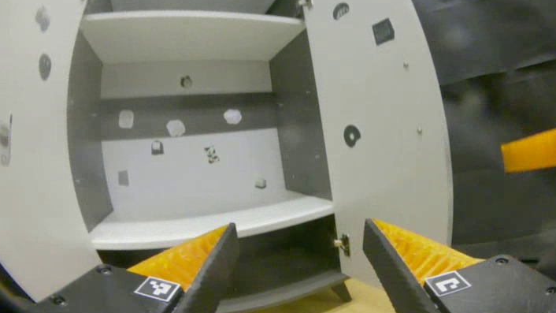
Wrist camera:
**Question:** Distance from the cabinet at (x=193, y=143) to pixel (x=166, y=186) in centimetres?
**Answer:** Straight line: 14.4 centimeters.

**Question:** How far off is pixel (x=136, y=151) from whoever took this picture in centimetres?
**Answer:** That's 55.7 centimeters.

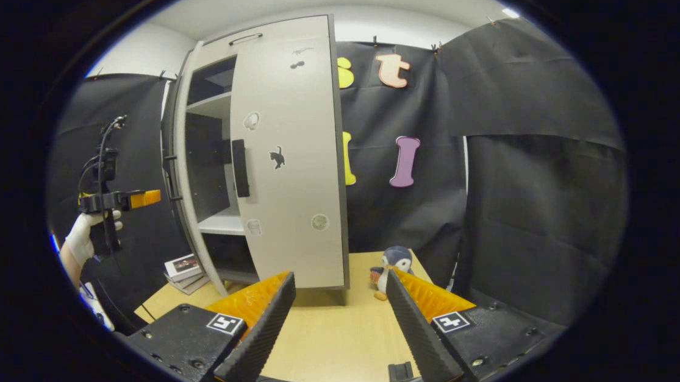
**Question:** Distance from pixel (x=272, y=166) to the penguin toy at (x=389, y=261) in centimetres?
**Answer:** Straight line: 46.9 centimeters.

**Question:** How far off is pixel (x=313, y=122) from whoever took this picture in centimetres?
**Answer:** That's 41.0 centimeters.

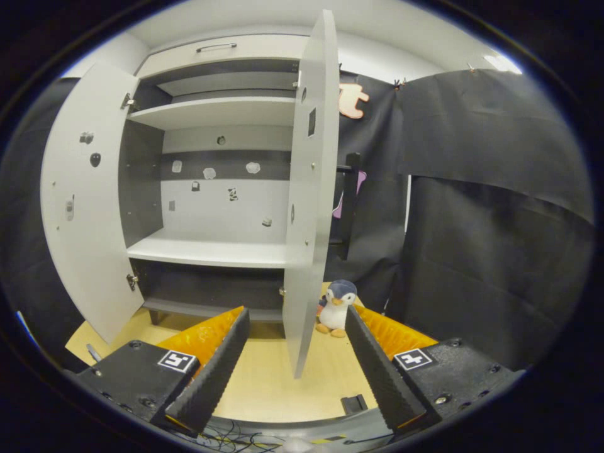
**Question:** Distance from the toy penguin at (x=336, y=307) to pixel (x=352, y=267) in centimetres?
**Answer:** Straight line: 52.9 centimeters.

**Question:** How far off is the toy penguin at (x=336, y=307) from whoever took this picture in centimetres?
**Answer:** That's 61.5 centimeters.

